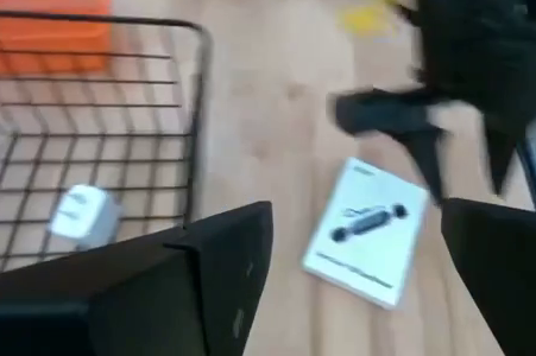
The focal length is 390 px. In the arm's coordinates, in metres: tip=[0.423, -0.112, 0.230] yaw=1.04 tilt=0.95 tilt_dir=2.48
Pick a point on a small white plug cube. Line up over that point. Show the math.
Small white plug cube: at (87, 214)
Where the gripper would land: (279, 333)
Offset right in the picture ≈ -0.151 m
Offset up in the picture ≈ 0.069 m
Picture right, in the arm's axes = (cos(yaw), sin(yaw)) = (cos(1.04), sin(1.04)) = (0.506, 0.862)
Picture up, in the arm's axes = (-sin(yaw), cos(yaw)) = (-0.862, 0.506)
Move = offset right · picture right + offset up · picture up = -0.151 · (0.506, 0.862) + 0.069 · (-0.862, 0.506) = (-0.136, -0.095) m
Target = tip + move = (0.423, -0.112) + (-0.136, -0.095) = (0.287, -0.207) m
Length of the move = √((-0.136)² + (-0.095)²) = 0.166 m
Lined up already (within 0.02 m)? 0.166 ≥ 0.02, so no
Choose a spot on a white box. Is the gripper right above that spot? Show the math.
White box: at (359, 254)
Where the gripper would land: (279, 333)
Offset right in the picture ≈ 0.063 m
Offset up in the picture ≈ 0.061 m
Picture right, in the arm's axes = (cos(yaw), sin(yaw)) = (cos(1.04), sin(1.04)) = (0.506, 0.862)
Picture up, in the arm's axes = (-sin(yaw), cos(yaw)) = (-0.862, 0.506)
Move = offset right · picture right + offset up · picture up = 0.063 · (0.506, 0.862) + 0.061 · (-0.862, 0.506) = (-0.021, 0.085) m
Target = tip + move = (0.423, -0.112) + (-0.021, 0.085) = (0.402, -0.027) m
Length of the move = √((-0.021)² + 0.085²) = 0.088 m
Lined up (within 0.02 m)? 0.088 ≥ 0.02, so no
